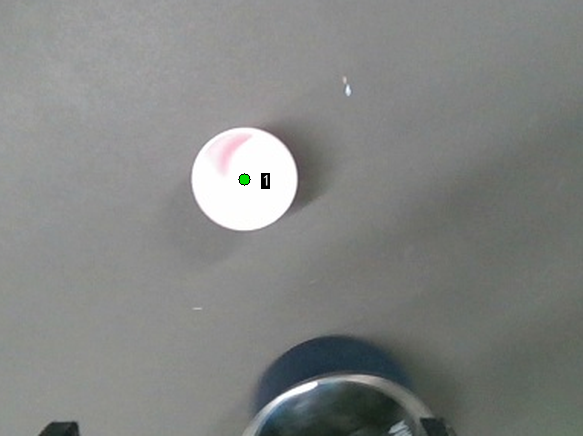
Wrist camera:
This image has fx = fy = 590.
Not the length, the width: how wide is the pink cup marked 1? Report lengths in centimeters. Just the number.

8.3

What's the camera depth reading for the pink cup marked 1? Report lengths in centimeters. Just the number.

45.3

